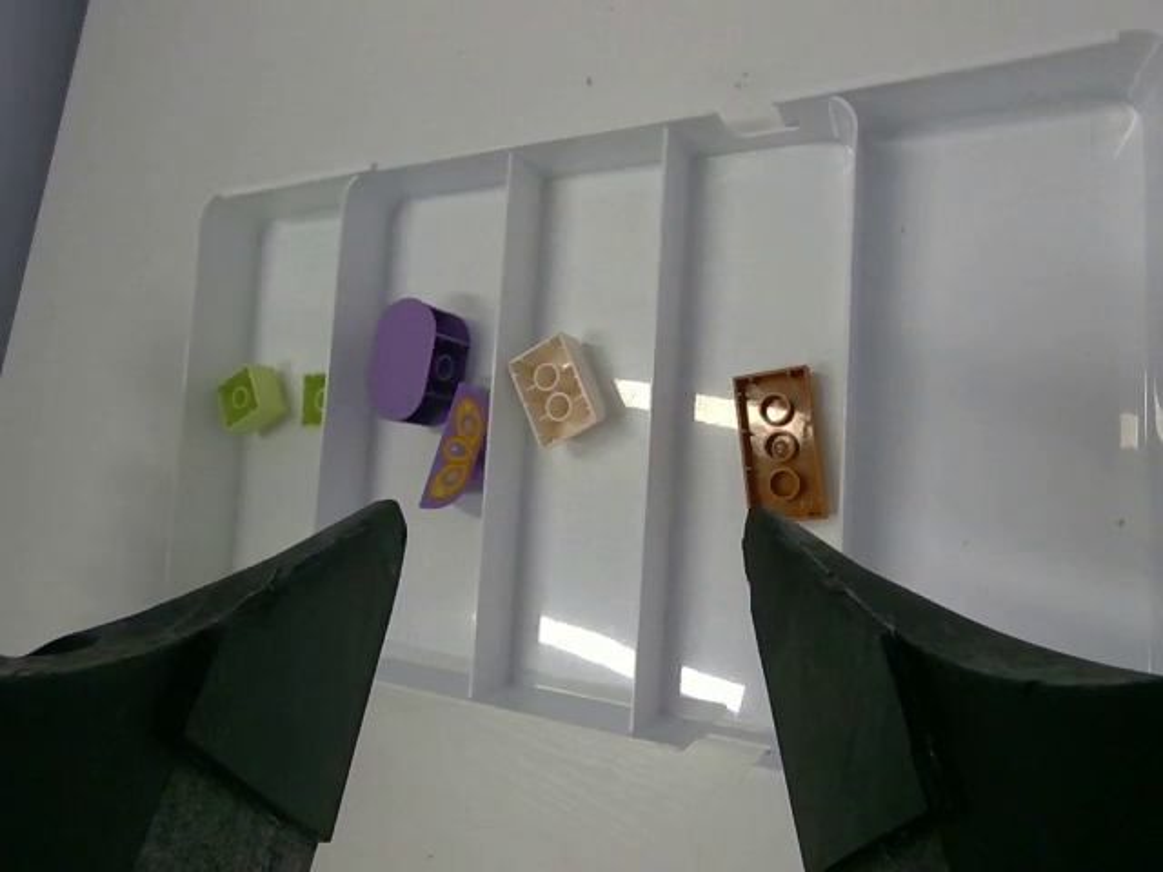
Q: Given a maximum jaw aperture of 2 centimetres, is the purple round block at (422, 340) too wide to be grasped between the jaws?
A: Yes
Q: Is the lime green lego at (251, 404) narrow enough to be grasped by fingers that can open only to 7 centimetres?
A: Yes
